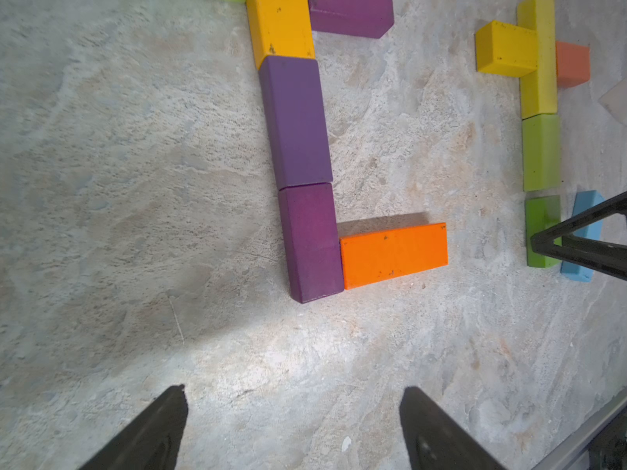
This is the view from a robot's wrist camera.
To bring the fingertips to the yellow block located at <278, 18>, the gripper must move 0.3 inches left, 4.8 inches up and 3.8 inches forward.
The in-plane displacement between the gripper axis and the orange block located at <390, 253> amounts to 2.3 inches right and 0.5 inches up.
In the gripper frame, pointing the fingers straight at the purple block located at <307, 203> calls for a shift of 0.2 inches right and 1.8 inches up.
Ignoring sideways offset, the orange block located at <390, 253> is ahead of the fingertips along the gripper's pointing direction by 3.2 inches.
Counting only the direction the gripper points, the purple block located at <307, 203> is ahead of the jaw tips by 2.8 inches.
